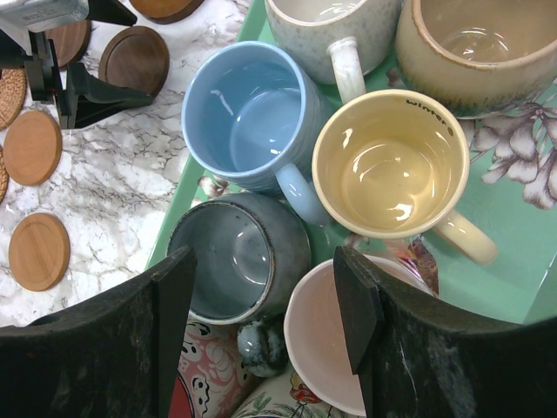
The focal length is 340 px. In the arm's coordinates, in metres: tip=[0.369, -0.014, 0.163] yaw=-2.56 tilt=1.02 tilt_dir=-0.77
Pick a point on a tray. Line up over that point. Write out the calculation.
Tray: at (513, 289)
Going straight down, the gripper lands at: (325, 248)
Gap right in the picture ≈ 0.136 m
Gap up in the picture ≈ -0.030 m
Picture right, in the arm's axes = (cos(yaw), sin(yaw)) = (cos(-2.56), sin(-2.56)) = (-0.836, -0.549)
Picture up, in the arm's axes = (-sin(yaw), cos(yaw)) = (0.549, -0.836)
Move = gap right × picture right + gap up × picture up = 0.136 × (-0.836, -0.549) + (-0.030) × (0.549, -0.836) = (-0.130, -0.050) m
Goal = tip + move = (0.369, -0.014) + (-0.130, -0.050) = (0.239, -0.064) m
Distance to move = √((-0.130)² + (-0.050)²) = 0.139 m
Lined up already (within 0.02 m)? 0.139 ≥ 0.02, so no
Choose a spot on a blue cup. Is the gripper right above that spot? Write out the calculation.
Blue cup: at (256, 113)
Going straight down, the gripper lands at: (325, 248)
Gap right in the picture ≈ -0.056 m
Gap up in the picture ≈ 0.118 m
Picture right, in the arm's axes = (cos(yaw), sin(yaw)) = (cos(-2.56), sin(-2.56)) = (-0.836, -0.549)
Picture up, in the arm's axes = (-sin(yaw), cos(yaw)) = (0.549, -0.836)
Move = gap right × picture right + gap up × picture up = -0.056 × (-0.836, -0.549) + 0.118 × (0.549, -0.836) = (0.112, -0.068) m
Goal = tip + move = (0.369, -0.014) + (0.112, -0.068) = (0.481, -0.082) m
Distance to move = √(0.112² + (-0.068)²) = 0.131 m
Lined up (within 0.02 m)? 0.131 ≥ 0.02, so no
